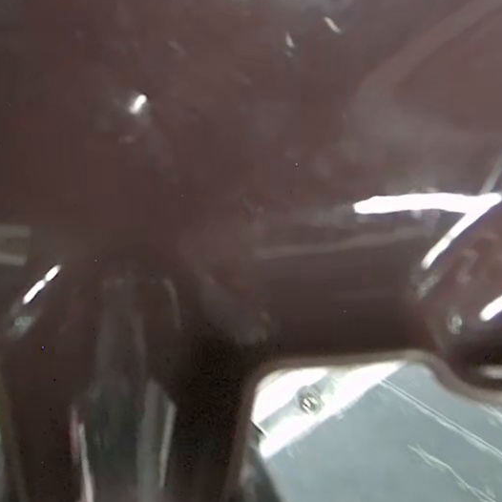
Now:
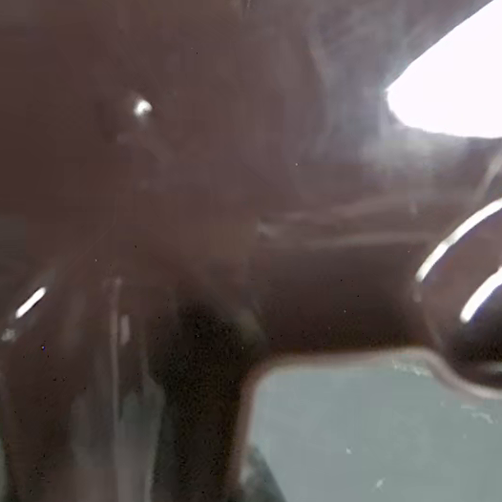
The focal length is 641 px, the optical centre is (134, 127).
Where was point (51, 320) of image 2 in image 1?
on the gripper
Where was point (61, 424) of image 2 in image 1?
on the gripper
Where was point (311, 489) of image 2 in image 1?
out of view
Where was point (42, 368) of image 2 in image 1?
on the gripper
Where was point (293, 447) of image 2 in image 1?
out of view
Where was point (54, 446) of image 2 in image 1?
on the gripper
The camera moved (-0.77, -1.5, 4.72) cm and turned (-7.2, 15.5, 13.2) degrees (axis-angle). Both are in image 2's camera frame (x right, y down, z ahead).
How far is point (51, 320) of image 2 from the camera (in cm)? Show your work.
Same point in image 1: it moves with the camera, so can't triangulate
Depth by eye: about 6.7 cm
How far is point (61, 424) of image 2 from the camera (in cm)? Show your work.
Same point in image 1: it moves with the camera, so can't triangulate
Depth by eye: about 7.9 cm
